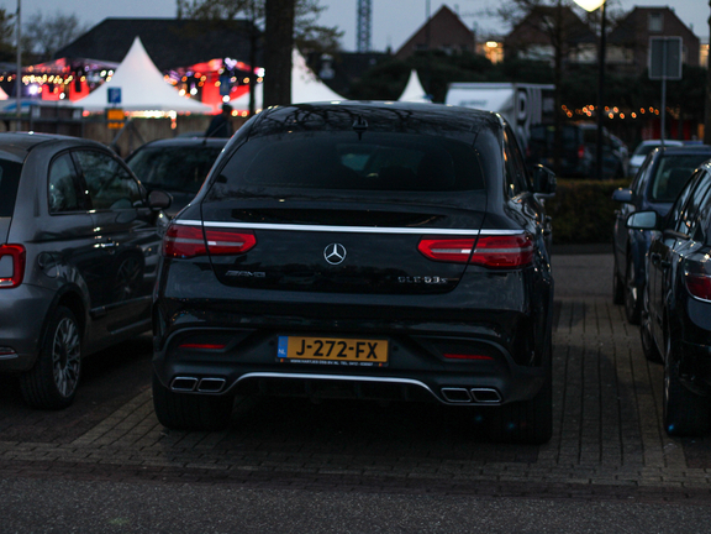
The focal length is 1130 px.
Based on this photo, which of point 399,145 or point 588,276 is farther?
point 588,276

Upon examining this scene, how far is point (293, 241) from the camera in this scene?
5.03 metres

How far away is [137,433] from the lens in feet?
19.4

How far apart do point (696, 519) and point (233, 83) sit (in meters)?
45.4

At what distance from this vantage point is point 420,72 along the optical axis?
2817 inches

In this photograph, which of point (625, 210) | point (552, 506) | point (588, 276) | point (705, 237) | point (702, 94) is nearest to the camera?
point (552, 506)

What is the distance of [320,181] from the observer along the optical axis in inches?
214

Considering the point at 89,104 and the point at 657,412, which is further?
the point at 89,104

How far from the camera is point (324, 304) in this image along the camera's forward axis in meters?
5.00

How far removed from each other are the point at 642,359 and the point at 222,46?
2395 inches

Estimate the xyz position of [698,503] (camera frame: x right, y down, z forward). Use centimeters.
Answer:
(142, 98, 469)

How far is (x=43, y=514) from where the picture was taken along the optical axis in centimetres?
450

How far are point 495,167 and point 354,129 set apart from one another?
0.75 meters

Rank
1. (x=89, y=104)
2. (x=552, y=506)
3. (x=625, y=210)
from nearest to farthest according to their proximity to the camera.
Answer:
(x=552, y=506) → (x=625, y=210) → (x=89, y=104)

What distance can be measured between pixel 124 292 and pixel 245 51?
60927 mm

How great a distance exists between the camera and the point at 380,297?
4972 mm

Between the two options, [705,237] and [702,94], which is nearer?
[705,237]

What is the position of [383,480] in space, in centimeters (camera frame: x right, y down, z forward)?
(12, 95, 507)

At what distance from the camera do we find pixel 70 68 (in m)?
43.7

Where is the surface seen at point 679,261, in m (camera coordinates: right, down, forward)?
(1.64, -0.03, 5.73)

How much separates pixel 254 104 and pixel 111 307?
24.7 m

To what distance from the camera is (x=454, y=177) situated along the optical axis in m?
5.37

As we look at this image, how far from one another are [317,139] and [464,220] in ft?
3.39
